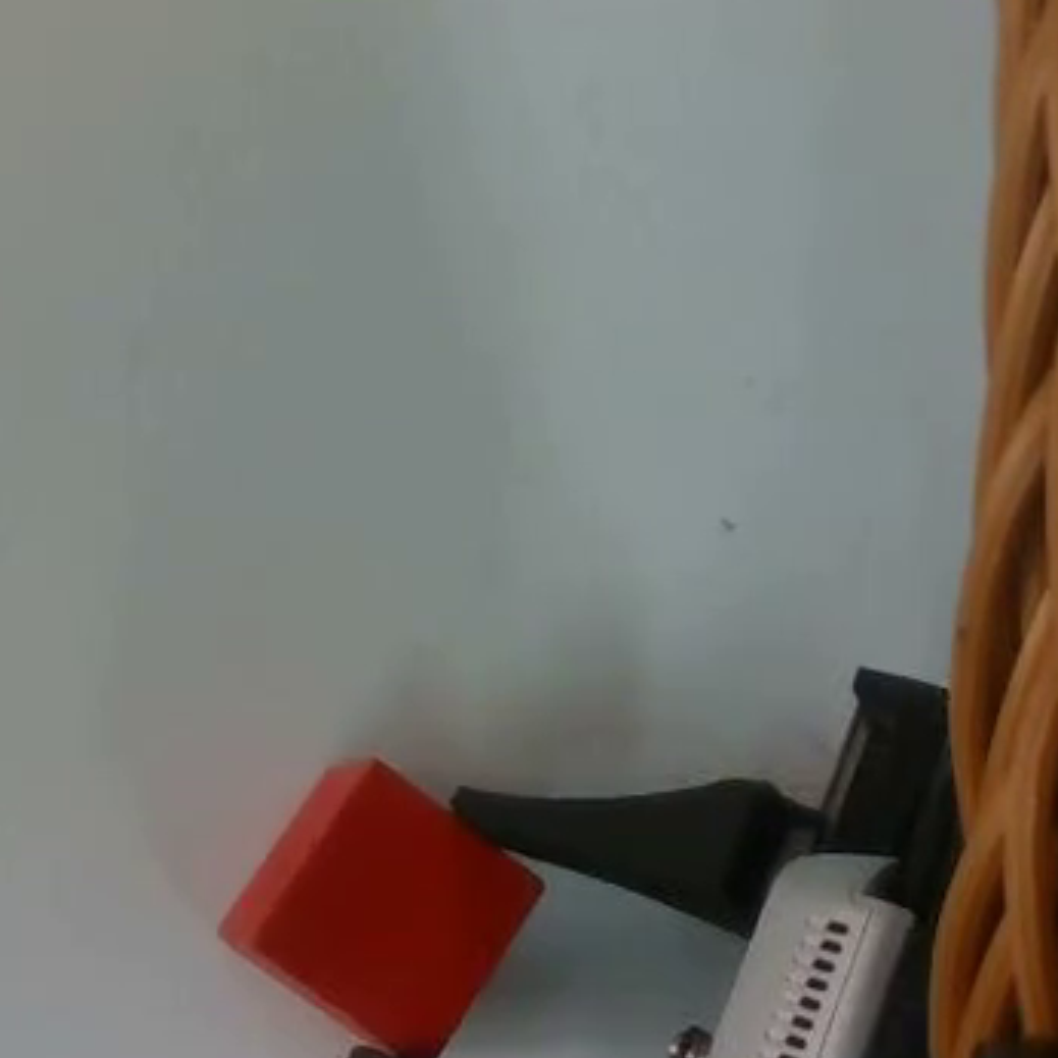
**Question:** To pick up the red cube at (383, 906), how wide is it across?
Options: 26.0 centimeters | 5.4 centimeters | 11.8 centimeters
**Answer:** 5.4 centimeters

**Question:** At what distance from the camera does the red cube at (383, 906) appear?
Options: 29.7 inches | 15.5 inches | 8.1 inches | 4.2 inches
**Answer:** 15.5 inches

